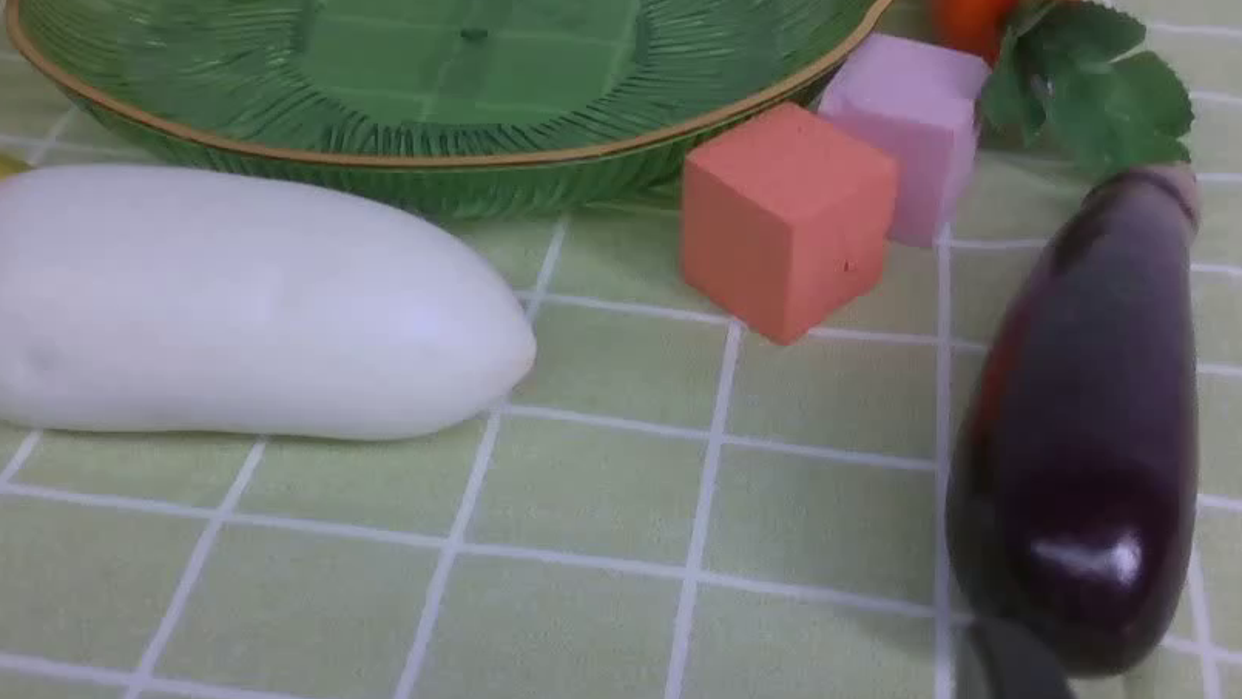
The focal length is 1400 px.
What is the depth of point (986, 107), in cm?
34.8
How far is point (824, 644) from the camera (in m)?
0.262
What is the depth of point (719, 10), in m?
0.432
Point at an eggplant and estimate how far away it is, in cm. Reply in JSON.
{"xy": [1069, 514], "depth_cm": 23.4}
